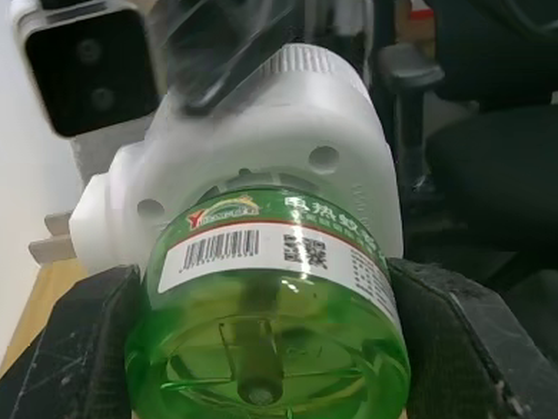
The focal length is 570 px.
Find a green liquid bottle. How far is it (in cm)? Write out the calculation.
Position in the image: (268, 366)
Edges: (133, 331), (399, 331)
Apparent size = 399 - 133 = 266 px
Physical size: about 3.7 cm
Distance from the camera = focal length * physical size / apparent size = 570 * 3.7 / 266 = 7.9 cm
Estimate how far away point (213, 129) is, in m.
0.10
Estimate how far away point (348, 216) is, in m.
0.09
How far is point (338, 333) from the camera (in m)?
0.07
